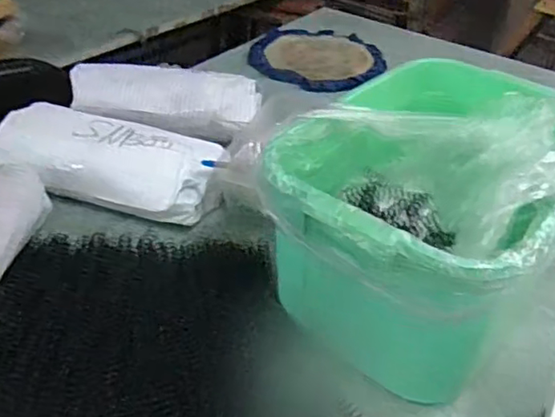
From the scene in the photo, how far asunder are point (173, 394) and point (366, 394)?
0.558 ft

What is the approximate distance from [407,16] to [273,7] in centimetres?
57.9

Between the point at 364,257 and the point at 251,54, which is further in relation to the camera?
the point at 251,54

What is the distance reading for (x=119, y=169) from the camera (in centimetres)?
72.6

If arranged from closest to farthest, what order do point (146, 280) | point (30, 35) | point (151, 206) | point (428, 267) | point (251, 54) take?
point (428, 267) → point (146, 280) → point (151, 206) → point (251, 54) → point (30, 35)

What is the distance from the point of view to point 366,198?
2.221 feet

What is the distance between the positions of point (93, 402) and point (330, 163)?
0.316 metres

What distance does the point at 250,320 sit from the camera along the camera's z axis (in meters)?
0.599

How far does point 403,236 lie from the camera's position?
439 mm

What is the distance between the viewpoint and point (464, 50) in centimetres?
117.9

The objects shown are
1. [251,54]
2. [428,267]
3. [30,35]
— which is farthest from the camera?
[30,35]

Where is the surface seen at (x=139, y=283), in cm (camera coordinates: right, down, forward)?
(-13.4, 7.3, 60.9)

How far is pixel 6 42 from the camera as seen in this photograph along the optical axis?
4.759 ft

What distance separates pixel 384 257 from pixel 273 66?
29.88 inches

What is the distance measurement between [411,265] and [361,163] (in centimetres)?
27.3

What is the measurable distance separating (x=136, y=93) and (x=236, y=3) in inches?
48.22

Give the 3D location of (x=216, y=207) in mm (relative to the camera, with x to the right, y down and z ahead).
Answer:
(-74, -2, 752)

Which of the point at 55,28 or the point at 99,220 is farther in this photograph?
the point at 55,28

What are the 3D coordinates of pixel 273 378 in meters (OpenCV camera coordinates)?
(-0.003, 0.152, 0.556)

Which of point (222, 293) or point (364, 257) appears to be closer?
point (364, 257)

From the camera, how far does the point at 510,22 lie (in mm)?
2259

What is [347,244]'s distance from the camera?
0.456m

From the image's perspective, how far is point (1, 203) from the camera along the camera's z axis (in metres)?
0.620
